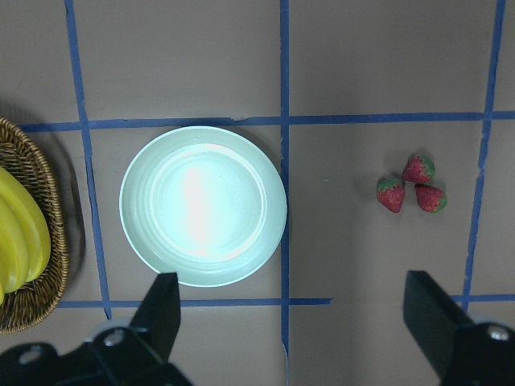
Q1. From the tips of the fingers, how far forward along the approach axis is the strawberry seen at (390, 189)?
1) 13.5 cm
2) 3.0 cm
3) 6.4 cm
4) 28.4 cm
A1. 4)

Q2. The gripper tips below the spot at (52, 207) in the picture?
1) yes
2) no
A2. 1)

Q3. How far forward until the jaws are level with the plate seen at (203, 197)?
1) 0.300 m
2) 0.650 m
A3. 1)

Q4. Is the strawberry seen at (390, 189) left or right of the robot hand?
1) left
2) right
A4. 2)

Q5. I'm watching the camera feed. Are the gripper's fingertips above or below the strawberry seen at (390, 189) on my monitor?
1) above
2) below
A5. 2)

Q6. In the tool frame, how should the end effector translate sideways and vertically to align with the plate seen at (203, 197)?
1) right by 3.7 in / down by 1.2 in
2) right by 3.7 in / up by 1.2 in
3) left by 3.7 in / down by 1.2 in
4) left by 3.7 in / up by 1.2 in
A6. 3)

